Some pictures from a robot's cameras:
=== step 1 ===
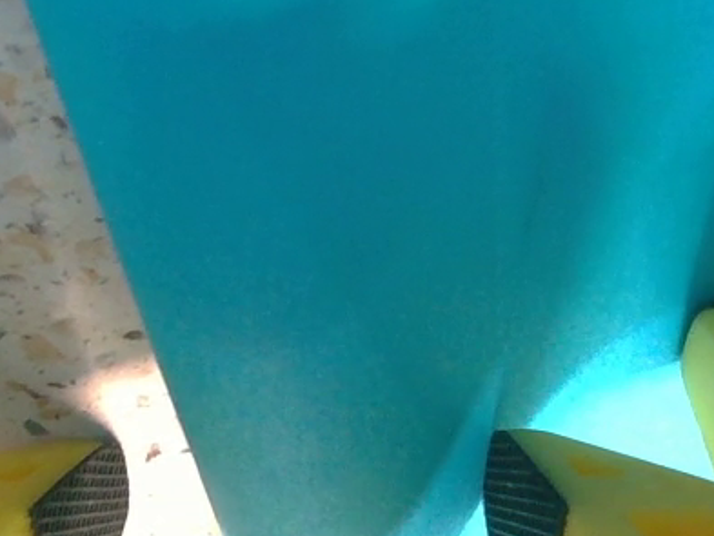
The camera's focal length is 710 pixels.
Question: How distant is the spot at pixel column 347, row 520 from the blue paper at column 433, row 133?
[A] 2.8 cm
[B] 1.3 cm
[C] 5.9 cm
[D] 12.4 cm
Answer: C

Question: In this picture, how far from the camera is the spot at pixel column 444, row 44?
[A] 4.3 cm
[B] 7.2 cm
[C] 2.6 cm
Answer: B

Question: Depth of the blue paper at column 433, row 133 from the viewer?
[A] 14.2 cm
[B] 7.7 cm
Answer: B

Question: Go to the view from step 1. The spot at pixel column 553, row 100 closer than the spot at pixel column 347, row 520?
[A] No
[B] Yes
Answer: B

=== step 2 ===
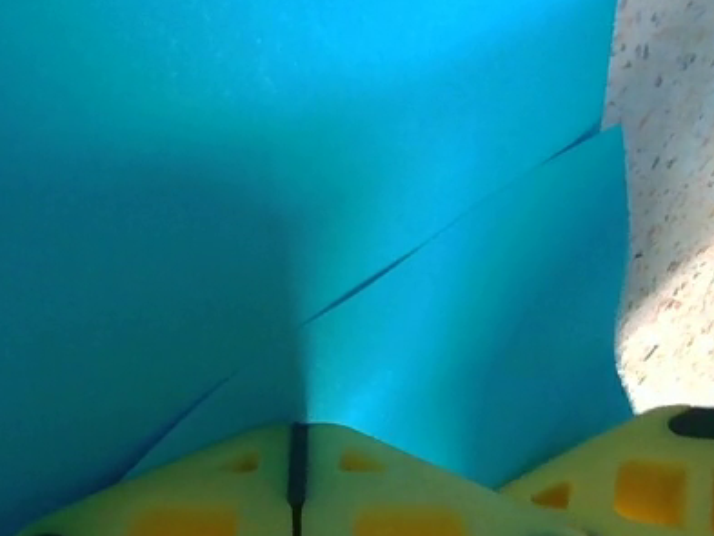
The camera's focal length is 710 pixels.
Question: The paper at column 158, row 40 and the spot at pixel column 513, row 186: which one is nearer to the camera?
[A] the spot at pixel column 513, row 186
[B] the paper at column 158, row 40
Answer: B

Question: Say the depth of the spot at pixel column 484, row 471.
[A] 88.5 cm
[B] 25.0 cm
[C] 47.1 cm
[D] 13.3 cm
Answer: D

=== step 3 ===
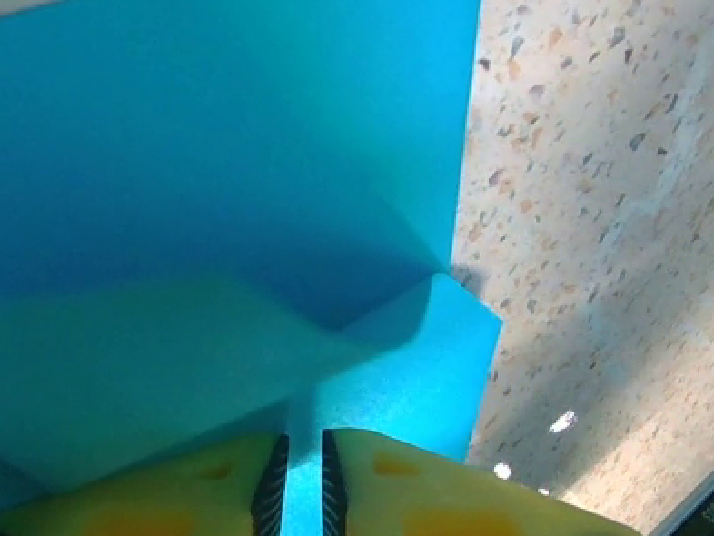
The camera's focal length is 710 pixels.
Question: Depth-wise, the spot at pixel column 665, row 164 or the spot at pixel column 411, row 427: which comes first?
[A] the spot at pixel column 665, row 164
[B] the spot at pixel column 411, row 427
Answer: B

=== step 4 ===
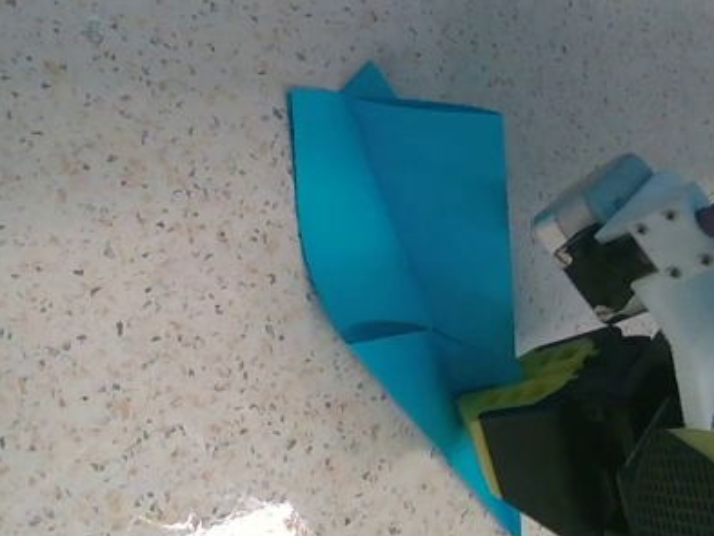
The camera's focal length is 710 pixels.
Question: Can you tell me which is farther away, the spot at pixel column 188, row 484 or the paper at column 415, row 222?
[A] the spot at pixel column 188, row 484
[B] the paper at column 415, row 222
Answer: B

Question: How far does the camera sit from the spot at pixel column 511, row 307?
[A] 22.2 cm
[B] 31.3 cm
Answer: B

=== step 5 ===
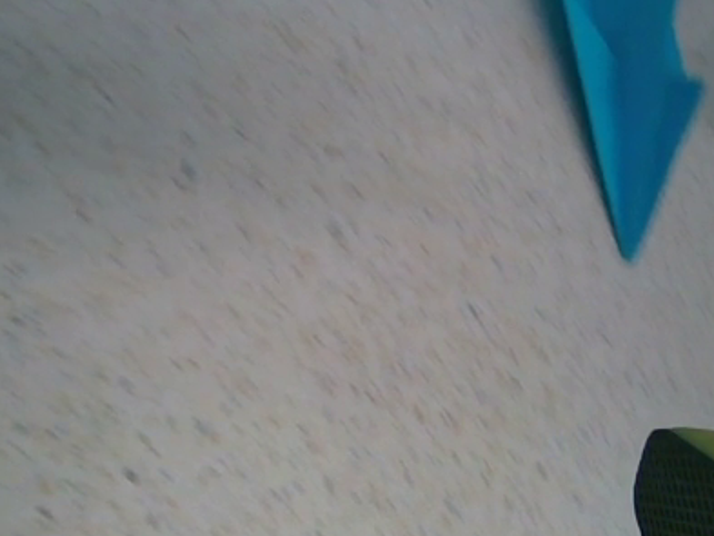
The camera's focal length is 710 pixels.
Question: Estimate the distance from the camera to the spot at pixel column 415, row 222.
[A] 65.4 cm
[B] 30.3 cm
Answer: B

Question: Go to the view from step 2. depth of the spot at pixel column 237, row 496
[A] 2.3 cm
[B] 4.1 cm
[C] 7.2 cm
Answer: C

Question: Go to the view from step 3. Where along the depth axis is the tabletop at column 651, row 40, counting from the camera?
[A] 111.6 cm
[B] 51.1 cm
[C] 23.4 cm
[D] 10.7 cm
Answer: D

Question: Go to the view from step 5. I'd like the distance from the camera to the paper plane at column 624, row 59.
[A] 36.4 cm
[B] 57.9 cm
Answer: A

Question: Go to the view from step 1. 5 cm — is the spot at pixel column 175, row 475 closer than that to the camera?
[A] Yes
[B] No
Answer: B

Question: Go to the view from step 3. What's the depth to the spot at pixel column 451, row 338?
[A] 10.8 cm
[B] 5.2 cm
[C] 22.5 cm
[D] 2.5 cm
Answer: A

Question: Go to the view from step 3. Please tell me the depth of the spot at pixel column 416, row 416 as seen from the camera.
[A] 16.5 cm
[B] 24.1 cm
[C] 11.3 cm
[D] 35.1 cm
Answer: C

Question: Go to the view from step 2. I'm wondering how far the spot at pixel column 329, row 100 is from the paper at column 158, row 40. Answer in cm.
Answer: 2.1 cm

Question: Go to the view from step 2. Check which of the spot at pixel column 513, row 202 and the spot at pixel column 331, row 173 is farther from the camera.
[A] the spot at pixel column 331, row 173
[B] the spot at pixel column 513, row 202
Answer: B

